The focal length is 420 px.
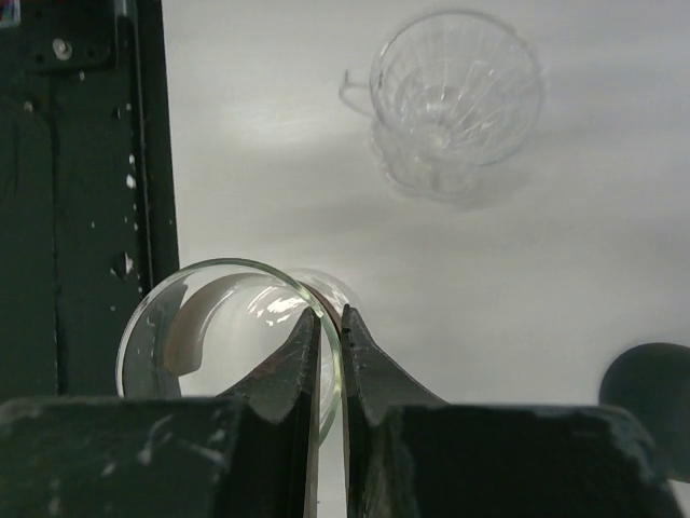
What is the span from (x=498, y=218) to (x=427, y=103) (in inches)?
4.25

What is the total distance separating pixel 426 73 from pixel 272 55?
0.13m

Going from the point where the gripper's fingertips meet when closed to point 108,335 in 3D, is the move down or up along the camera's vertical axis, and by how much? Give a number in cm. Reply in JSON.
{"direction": "down", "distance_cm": 3.3}

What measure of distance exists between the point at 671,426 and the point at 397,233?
0.675 feet

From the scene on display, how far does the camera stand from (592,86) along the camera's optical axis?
33.8 cm

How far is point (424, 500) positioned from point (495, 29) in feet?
1.31

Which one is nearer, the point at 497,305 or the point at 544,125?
the point at 497,305

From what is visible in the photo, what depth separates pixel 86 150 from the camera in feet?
1.07

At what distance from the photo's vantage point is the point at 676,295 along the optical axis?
0.31 meters

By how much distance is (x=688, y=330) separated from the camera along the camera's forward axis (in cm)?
30.7

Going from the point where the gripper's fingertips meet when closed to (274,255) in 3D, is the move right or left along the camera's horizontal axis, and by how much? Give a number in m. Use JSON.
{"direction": "left", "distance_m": 0.049}

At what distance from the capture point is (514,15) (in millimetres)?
349

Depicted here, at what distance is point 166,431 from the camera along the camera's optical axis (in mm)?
32

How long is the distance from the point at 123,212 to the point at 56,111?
101 mm

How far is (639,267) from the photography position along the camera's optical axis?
31.4 cm

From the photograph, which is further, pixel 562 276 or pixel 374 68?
pixel 374 68

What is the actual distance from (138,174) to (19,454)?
13.29 inches

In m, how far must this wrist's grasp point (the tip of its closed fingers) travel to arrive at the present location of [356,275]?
0.17

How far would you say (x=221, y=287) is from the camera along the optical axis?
17.0 cm

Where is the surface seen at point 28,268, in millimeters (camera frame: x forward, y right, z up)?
(310, -235, -4)

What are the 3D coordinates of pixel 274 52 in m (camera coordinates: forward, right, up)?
(0.344, -0.058, 0.172)

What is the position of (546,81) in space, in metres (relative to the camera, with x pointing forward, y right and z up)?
(0.339, 0.163, 0.147)

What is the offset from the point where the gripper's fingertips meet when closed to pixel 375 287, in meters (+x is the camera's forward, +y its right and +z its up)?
(0.164, 0.026, 0.002)

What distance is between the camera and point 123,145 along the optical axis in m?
0.33
